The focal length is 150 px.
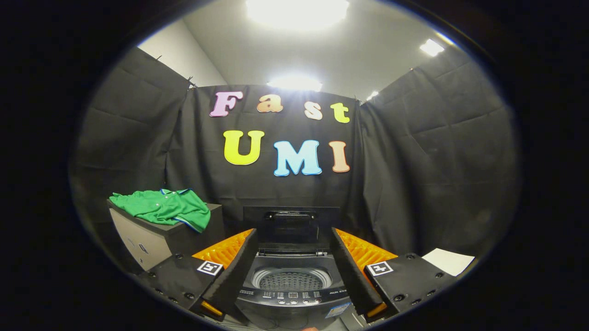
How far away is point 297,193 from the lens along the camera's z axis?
3.588ft

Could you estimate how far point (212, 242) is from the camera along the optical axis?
36.8cm

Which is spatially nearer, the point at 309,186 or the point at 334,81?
the point at 309,186

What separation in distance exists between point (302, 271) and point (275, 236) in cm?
21.3

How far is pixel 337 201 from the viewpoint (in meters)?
1.15

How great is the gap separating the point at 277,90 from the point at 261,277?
1617 mm

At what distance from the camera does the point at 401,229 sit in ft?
2.48

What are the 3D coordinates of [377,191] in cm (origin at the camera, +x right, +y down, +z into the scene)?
(59.2, 16.4, 100.7)

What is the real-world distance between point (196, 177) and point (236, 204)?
1.274 ft

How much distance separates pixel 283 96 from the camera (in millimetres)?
1248

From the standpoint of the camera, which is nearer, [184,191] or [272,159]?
[184,191]

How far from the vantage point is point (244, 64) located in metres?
1.84

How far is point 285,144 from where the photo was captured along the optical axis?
1.15 m

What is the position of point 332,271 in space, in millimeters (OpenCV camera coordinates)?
(129, 420, 426)

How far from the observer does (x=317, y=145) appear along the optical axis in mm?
1190

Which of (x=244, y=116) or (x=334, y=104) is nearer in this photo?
(x=244, y=116)

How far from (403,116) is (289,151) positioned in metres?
0.94

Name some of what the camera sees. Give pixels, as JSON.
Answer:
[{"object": "box", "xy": [152, 239]}, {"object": "green polo shirt", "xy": [163, 208]}, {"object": "washing machine", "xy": [291, 294]}]
